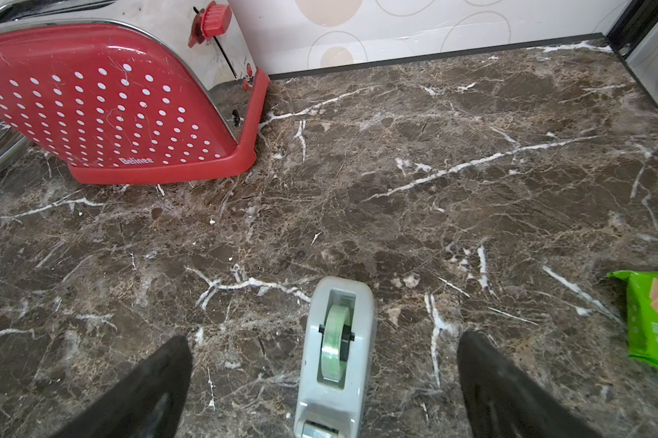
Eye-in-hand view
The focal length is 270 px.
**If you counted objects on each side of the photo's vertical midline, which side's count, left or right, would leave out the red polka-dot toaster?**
right

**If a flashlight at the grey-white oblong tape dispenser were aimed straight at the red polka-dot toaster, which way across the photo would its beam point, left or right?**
left

